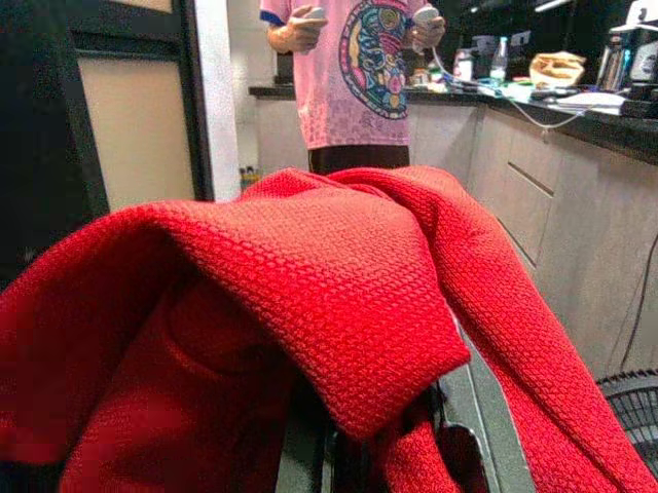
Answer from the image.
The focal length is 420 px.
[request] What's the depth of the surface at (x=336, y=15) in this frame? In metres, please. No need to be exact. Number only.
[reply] 1.11
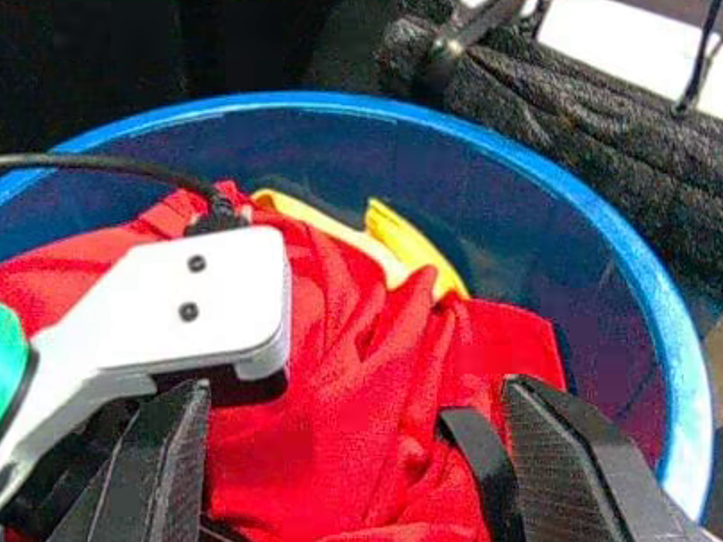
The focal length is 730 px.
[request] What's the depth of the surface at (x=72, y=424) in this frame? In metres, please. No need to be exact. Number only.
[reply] 0.20
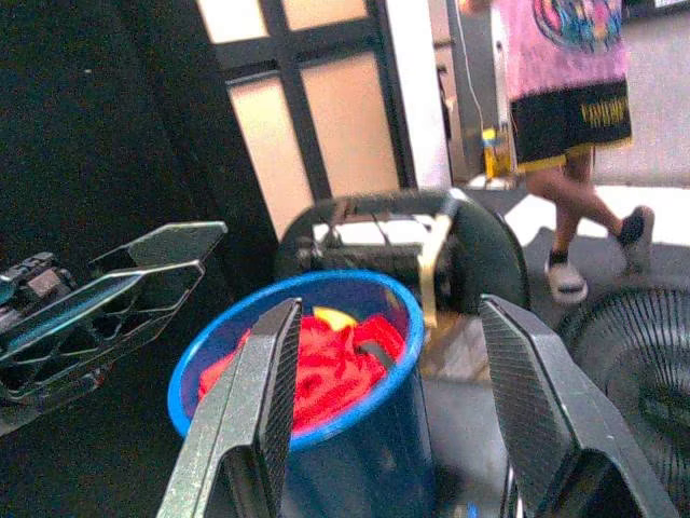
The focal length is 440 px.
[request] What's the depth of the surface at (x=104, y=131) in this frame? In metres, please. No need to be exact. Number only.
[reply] 0.59
